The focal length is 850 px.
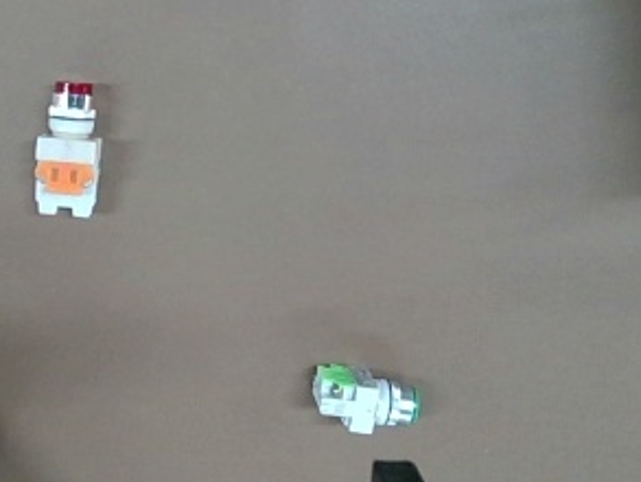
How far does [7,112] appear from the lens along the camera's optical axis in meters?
0.513

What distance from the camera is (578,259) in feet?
1.920

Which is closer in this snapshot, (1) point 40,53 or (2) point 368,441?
(1) point 40,53

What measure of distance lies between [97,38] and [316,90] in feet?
0.466

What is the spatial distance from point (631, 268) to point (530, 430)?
0.126 metres

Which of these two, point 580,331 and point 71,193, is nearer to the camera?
point 71,193

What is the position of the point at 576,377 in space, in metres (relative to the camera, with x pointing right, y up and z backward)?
(0.165, -0.088, -0.603)

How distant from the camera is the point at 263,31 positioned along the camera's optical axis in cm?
52.4

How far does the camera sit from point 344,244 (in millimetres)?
562

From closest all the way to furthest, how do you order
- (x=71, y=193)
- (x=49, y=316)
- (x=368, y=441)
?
(x=71, y=193)
(x=49, y=316)
(x=368, y=441)

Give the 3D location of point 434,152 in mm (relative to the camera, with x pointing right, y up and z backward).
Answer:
(71, 57, -556)

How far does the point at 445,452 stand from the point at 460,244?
14.3 centimetres

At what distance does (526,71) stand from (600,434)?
9.80 inches

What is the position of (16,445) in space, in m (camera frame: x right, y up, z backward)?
(-0.206, -0.139, -0.564)

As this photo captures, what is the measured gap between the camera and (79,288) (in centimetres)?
54.6

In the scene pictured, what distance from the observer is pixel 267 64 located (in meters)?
0.529

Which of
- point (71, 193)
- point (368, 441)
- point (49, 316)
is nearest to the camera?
point (71, 193)

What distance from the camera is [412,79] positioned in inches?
21.42

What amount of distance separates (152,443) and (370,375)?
0.153m

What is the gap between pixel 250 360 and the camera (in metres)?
0.572

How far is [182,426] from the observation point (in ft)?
1.890

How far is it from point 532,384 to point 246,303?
198 mm

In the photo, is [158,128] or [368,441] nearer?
[158,128]
